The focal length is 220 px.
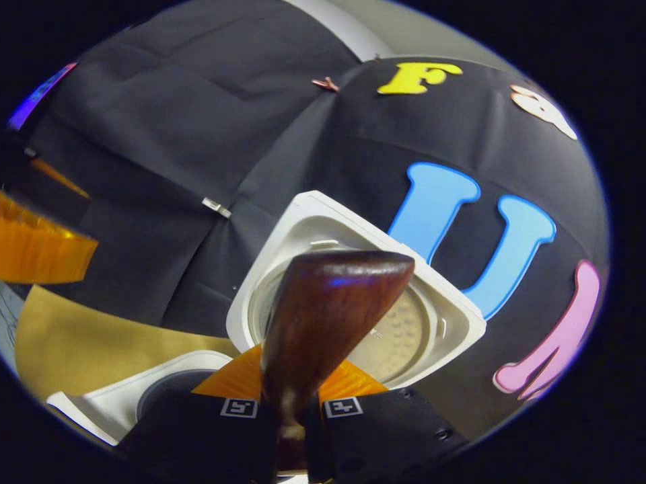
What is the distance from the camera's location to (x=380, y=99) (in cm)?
27.6

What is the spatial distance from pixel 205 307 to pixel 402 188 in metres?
0.463

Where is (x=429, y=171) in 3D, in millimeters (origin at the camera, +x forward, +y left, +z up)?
(270, -158, 113)

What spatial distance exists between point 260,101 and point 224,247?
314 mm

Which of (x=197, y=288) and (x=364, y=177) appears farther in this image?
(x=197, y=288)

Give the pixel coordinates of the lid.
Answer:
(314,205)

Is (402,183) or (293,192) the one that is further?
(293,192)

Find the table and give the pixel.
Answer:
(85,343)

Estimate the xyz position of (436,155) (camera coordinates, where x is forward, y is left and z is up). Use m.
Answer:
(0.279, -0.184, 0.150)

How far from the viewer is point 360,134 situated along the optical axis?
0.288 meters

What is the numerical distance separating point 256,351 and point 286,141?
1.060 ft

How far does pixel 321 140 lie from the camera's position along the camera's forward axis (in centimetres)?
29.9

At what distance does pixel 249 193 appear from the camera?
0.334m

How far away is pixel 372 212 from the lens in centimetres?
30.4

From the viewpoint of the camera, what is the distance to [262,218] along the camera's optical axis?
341mm

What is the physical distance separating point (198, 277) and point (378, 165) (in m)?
0.411

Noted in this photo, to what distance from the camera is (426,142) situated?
278 millimetres

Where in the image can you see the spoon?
(334,302)

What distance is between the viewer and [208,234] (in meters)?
0.362
